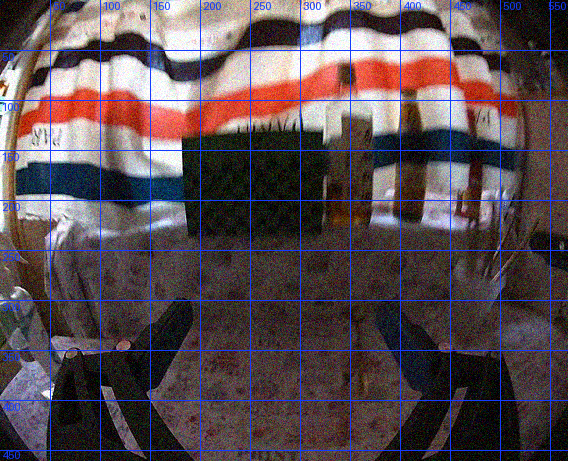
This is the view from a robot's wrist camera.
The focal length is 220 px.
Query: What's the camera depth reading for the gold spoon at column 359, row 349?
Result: Depth: 25.0cm.
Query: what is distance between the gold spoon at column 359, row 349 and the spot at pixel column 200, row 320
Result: ~24.3cm
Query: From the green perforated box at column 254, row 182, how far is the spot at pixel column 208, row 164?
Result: approx 6.0cm
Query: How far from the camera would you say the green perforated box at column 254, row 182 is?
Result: The green perforated box at column 254, row 182 sits about 24.7cm away.
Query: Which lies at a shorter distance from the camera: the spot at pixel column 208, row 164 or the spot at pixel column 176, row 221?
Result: The spot at pixel column 208, row 164.
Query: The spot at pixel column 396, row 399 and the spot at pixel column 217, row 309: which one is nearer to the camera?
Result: The spot at pixel column 396, row 399, I think.
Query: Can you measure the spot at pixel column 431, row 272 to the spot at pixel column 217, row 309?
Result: Roughly 36.6cm.
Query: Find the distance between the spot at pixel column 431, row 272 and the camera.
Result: Around 31.3cm.
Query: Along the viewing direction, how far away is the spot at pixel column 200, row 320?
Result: Close to 31.5cm.
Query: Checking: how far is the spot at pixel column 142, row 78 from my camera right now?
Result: I'd say 23.1cm.
